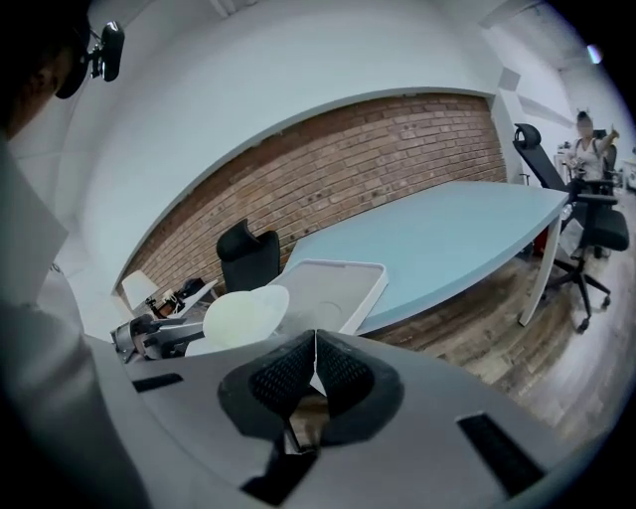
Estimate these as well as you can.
1. In this picture, how far from the camera is pixel (318, 225) (inches)?
About 39.5 in
2. Pixel (392, 213) or pixel (412, 175), farther from camera?
Pixel (412, 175)
3. Find the distance between pixel (388, 248) and the camera. Use inches.
About 16.0 in
